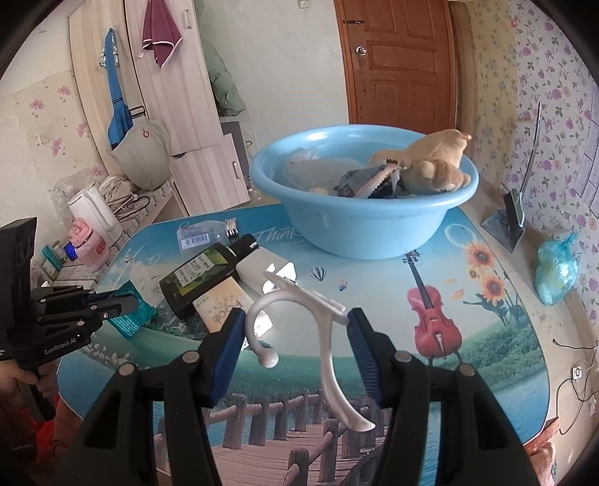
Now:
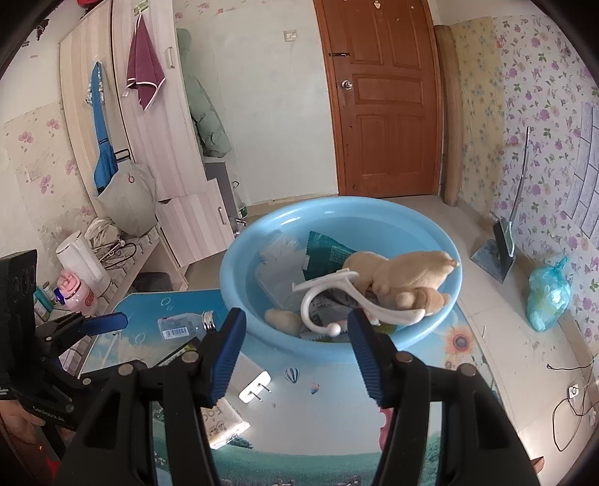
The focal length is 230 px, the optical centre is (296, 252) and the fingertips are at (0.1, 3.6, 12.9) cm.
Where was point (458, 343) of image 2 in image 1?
[479, 257]
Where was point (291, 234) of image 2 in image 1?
[315, 151]
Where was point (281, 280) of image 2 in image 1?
[307, 176]
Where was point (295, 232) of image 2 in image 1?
[318, 151]
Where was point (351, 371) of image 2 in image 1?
[379, 269]
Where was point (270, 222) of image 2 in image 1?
[293, 140]
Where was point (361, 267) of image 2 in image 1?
[384, 156]
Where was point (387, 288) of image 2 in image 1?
[410, 161]
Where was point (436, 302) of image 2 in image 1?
[456, 174]
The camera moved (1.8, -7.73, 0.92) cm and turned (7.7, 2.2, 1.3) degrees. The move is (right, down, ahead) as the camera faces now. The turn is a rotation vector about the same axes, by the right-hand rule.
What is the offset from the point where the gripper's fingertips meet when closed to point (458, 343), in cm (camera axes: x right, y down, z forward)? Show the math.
In image 1: (479, 257)
Lens distortion: too large to triangulate
Depth ≈ 20.4 cm
Right of the camera ≈ 18.9 cm
Down from the camera ≈ 10.6 cm
Offset = (right, down, depth) − fingertips = (18.9, 10.6, 20.4) − (0.1, 3.6, 12.9) = (18.8, 7.0, 7.5) cm
Between the fingers? no
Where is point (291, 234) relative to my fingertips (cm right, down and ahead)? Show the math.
In image 1: (315, 151)
Lens distortion: too large to triangulate
Depth ≈ 31.4 cm
Right of the camera = (x − centre x) × depth ÷ focal length = (291 − 296) × 31.4 ÷ 230 = -0.7 cm
Down from the camera = (y − centre y) × depth ÷ focal length = (234 − 252) × 31.4 ÷ 230 = -2.5 cm
Offset = (right, down, depth) − fingertips = (-0.7, -2.5, 31.4) − (0.1, 3.6, 12.9) = (-0.8, -6.1, 18.5) cm
Between the fingers? no
